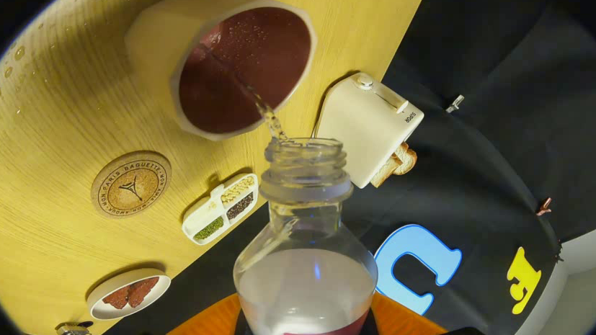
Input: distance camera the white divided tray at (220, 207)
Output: Somewhere near 35.3 cm.
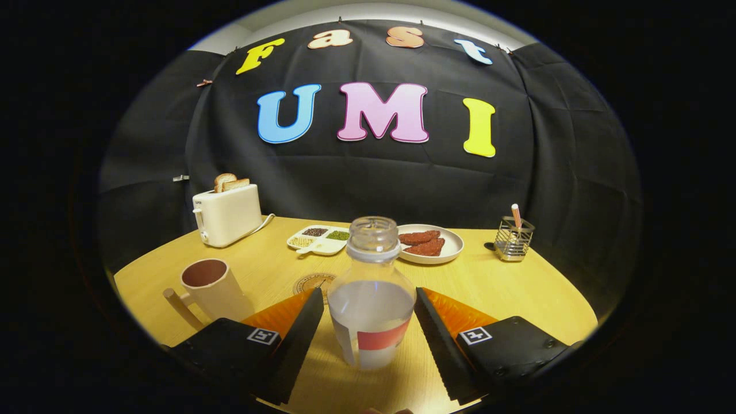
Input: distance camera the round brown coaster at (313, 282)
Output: Somewhere near 27.4 cm.
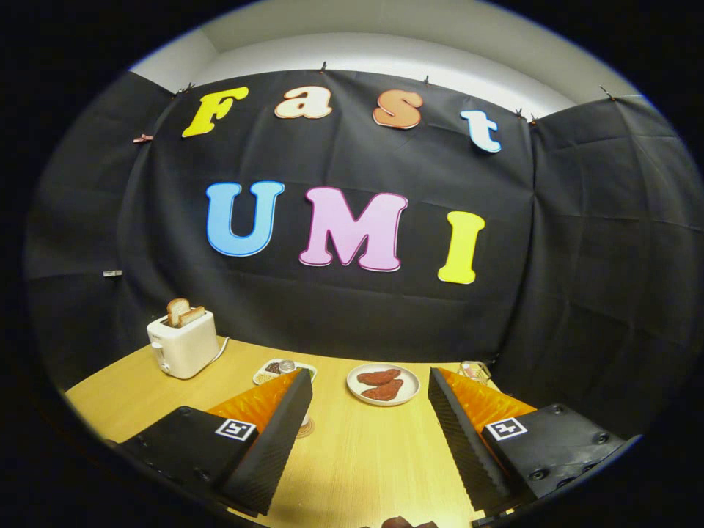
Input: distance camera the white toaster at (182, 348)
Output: Somewhere near 46.5 cm.
